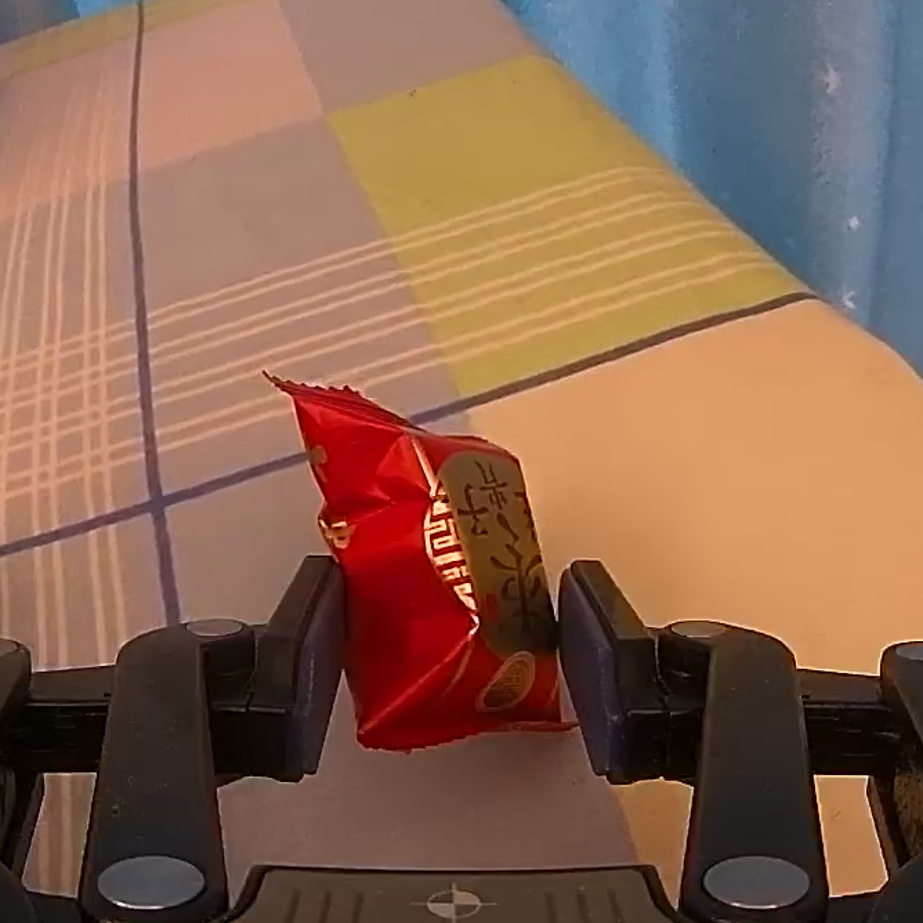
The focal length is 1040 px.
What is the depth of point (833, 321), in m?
0.246
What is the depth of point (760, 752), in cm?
7.4
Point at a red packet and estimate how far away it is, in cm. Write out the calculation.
Position in the image: (427, 525)
Edges: (394, 415), (471, 733)
Size in the image = sqrt((471 - 394)^2 + (733 - 415)^2) = 327 px
Actual size ≈ 4.6 cm
Distance = focal length * actual size / size in the image = 1040 * 4.6 / 327 = 14.6 cm
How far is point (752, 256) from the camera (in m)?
0.273
